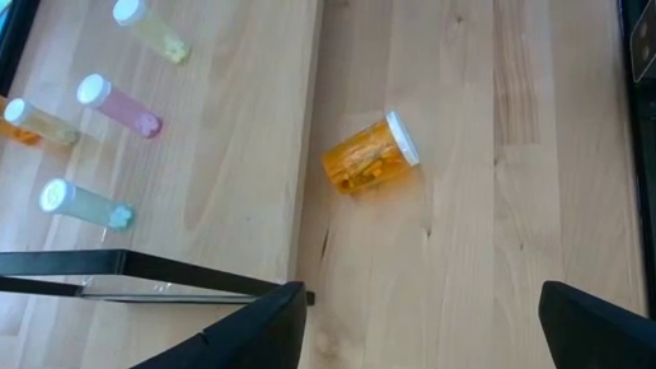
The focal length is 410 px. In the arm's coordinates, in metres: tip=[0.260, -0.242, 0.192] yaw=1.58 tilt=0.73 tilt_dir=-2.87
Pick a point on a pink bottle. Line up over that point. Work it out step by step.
Pink bottle: pixel (101, 96)
Going straight down, the gripper lands at: (462, 354)
Gap right in the image ≈ -0.262 m
Gap up in the image ≈ 0.194 m
Image right, in the arm's axes = (cos(yaw), sin(yaw)) = (cos(1.58), sin(1.58)) = (-0.009, 1.000)
Image up, in the arm's axes = (-sin(yaw), cos(yaw)) = (-1.000, -0.009)
Move = gap right × image right + gap up × image up = -0.262 × (-0.009, 1.000) + 0.194 × (-1.000, -0.009) = (-0.192, -0.264) m
New position = tip + move = (0.260, -0.242) + (-0.192, -0.264) = (0.068, -0.506) m
Distance to move = √((-0.192)² + (-0.264)²) = 0.326 m
Lined up already (within 0.02 m)? 0.326 ≥ 0.02, so no
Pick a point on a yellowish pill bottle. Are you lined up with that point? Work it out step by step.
Yellowish pill bottle: pixel (374, 157)
Going straight down, the gripper lands at: (462, 354)
Gap right in the image ≈ -0.054 m
Gap up in the image ≈ 0.143 m
Image right, in the arm's axes = (cos(yaw), sin(yaw)) = (cos(1.58), sin(1.58)) = (-0.009, 1.000)
Image up, in the arm's axes = (-sin(yaw), cos(yaw)) = (-1.000, -0.009)
Move = gap right × image right + gap up × image up = -0.054 × (-0.009, 1.000) + 0.143 × (-1.000, -0.009) = (-0.143, -0.055) m
New position = tip + move = (0.260, -0.242) + (-0.143, -0.055) = (0.117, -0.297) m
Distance to move = √((-0.143)² + (-0.055)²) = 0.153 m
Lined up (within 0.02 m)? 0.153 ≥ 0.02, so no
